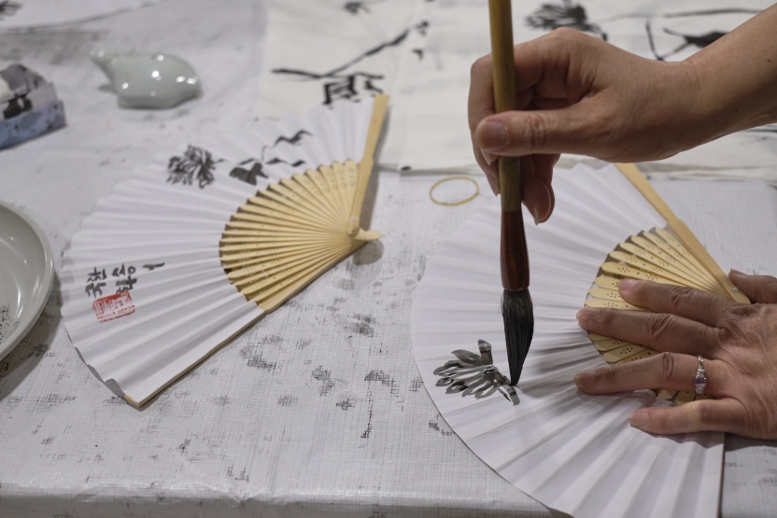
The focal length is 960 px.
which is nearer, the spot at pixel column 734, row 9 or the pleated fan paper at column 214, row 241 the pleated fan paper at column 214, row 241
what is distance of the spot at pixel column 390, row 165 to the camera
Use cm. 71 centimeters
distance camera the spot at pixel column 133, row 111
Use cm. 78 centimeters
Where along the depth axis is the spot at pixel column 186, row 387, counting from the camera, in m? 0.57 meters
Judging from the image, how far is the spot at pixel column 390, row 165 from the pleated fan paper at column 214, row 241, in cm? 15 centimeters
